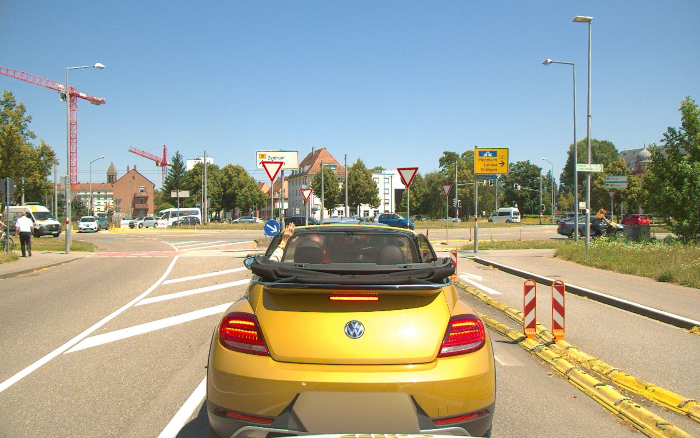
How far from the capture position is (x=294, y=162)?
25.6 meters

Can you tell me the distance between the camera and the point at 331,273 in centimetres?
372

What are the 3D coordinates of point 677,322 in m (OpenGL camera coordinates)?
(4.85, -1.54, -8.88)

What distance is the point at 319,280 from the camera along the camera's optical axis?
3611 mm

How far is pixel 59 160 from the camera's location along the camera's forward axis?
37887 millimetres

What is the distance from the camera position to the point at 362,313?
3.40 meters

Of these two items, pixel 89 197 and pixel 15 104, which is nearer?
pixel 15 104

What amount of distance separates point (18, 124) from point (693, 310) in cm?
3683

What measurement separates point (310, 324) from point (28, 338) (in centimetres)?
621

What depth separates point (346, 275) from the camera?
3714 mm

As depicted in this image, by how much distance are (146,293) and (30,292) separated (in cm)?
295

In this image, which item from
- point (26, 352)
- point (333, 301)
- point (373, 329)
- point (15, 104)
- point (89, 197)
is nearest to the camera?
point (373, 329)

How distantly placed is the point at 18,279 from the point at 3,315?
26.3 ft

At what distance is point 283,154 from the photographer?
2546cm

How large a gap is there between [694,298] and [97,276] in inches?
577

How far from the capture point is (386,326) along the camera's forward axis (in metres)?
3.31

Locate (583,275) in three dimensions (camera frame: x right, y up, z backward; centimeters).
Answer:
(565, -142, -1459)

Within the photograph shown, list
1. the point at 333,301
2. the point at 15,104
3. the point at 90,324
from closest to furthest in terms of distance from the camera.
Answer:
1. the point at 333,301
2. the point at 90,324
3. the point at 15,104

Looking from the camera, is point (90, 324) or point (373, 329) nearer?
point (373, 329)

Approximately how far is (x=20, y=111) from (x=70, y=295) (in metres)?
29.5

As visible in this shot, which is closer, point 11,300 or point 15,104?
point 11,300

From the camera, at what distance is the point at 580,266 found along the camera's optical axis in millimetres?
16847

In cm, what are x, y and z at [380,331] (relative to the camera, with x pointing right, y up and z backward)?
(13, -61, -325)
